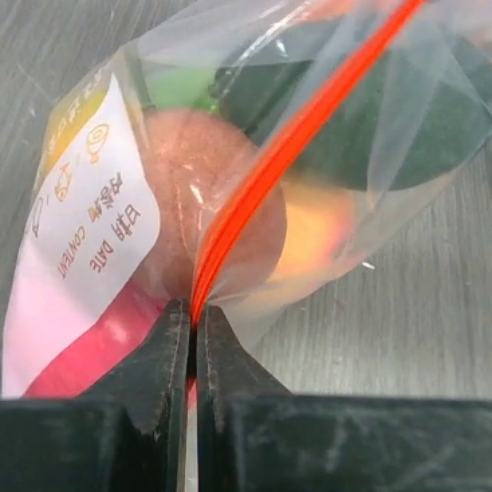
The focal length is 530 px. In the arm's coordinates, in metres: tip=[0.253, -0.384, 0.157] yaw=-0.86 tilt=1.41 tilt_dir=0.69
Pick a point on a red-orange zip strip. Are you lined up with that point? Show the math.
Red-orange zip strip: at (237, 217)
Spot straight below the gripper: (189, 312)
Gap right in the image ≈ 0.010 m
Gap up in the image ≈ 0.014 m
Image right, in the arm's axes = (cos(yaw), sin(yaw)) = (cos(-0.86), sin(-0.86)) = (0.652, -0.758)
Image up, in the arm's axes = (-sin(yaw), cos(yaw)) = (0.758, 0.652)
Move = gap right * image right + gap up * image up = 0.010 * (0.652, -0.758) + 0.014 * (0.758, 0.652) = (0.017, 0.002) m
New position = tip + move = (0.253, -0.384) + (0.017, 0.002) = (0.270, -0.382) m
Length of the move = sqrt(0.017^2 + 0.002^2) = 0.017 m
Lined up (within 0.02 m)? 0.017 < 0.02, so yes
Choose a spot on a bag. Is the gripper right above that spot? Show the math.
Bag: at (172, 137)
Spot straight below the gripper: (189, 312)
Gap right in the image ≈ -0.007 m
Gap up in the image ≈ 0.049 m
Image right, in the arm's axes = (cos(yaw), sin(yaw)) = (cos(-0.86), sin(-0.86)) = (0.652, -0.758)
Image up, in the arm's axes = (-sin(yaw), cos(yaw)) = (0.758, 0.652)
Move = gap right * image right + gap up * image up = -0.007 * (0.652, -0.758) + 0.049 * (0.758, 0.652) = (0.033, 0.037) m
New position = tip + move = (0.253, -0.384) + (0.033, 0.037) = (0.286, -0.347) m
Length of the move = sqrt(0.033^2 + 0.037^2) = 0.050 m
Lined up (within 0.02 m)? 0.050 >= 0.02, so no
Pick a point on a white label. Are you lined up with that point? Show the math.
White label: at (94, 224)
Spot straight below the gripper: (189, 312)
Gap right in the image ≈ -0.029 m
Gap up in the image ≈ 0.026 m
Image right, in the arm's axes = (cos(yaw), sin(yaw)) = (cos(-0.86), sin(-0.86)) = (0.652, -0.758)
Image up, in the arm's axes = (-sin(yaw), cos(yaw)) = (0.758, 0.652)
Move = gap right * image right + gap up * image up = -0.029 * (0.652, -0.758) + 0.026 * (0.758, 0.652) = (0.001, 0.039) m
New position = tip + move = (0.253, -0.384) + (0.001, 0.039) = (0.254, -0.345) m
Length of the move = sqrt(0.001^2 + 0.039^2) = 0.039 m
Lined up (within 0.02 m)? 0.039 >= 0.02, so no
